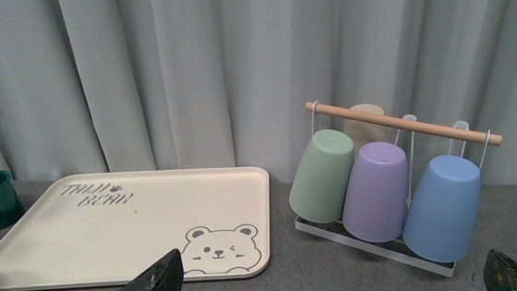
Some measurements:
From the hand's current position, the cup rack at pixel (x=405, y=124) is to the right.
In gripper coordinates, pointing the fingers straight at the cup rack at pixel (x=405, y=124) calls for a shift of 13.5 centimetres to the right and 11.2 centimetres down.
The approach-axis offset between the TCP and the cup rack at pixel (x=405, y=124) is 37.5 centimetres.
